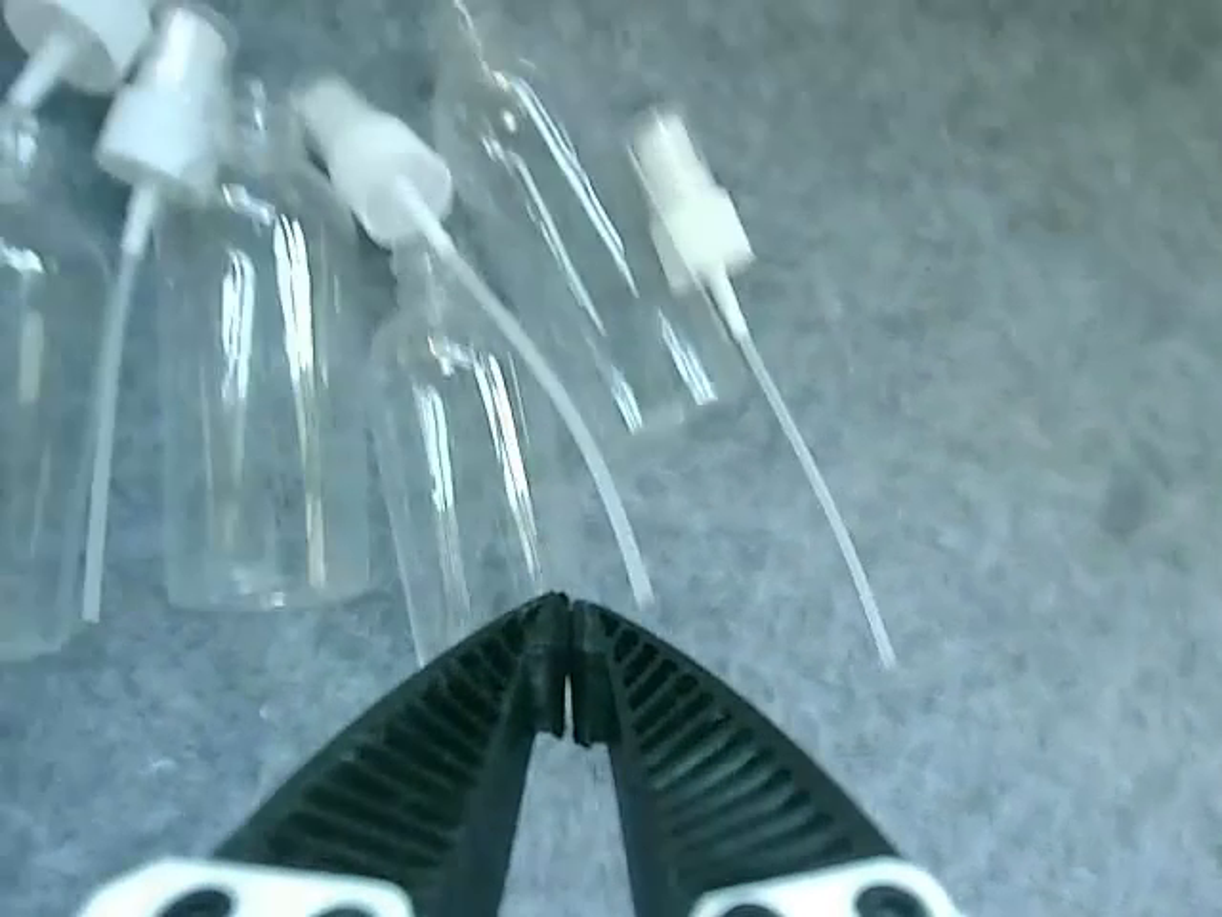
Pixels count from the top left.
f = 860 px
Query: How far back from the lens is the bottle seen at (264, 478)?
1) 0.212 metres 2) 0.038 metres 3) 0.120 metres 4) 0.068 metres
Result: 1
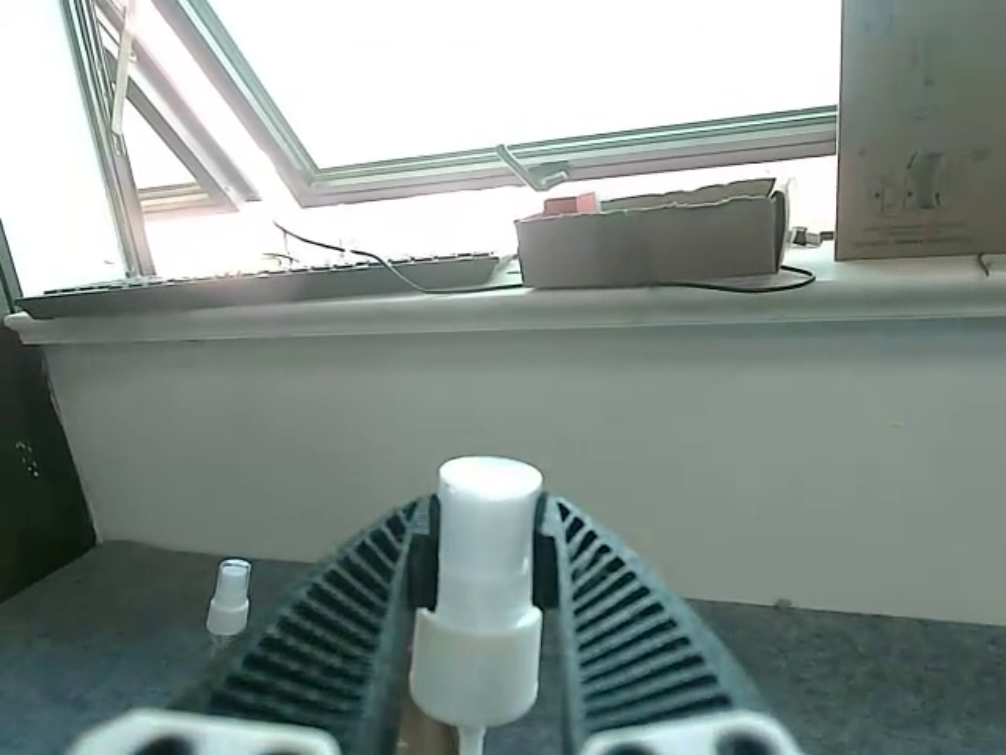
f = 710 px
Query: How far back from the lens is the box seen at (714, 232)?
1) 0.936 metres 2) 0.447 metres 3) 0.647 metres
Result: 2
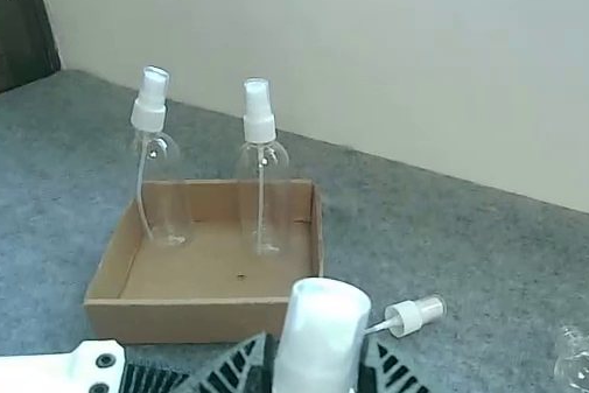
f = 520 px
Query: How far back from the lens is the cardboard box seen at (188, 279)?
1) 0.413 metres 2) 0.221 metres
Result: 1
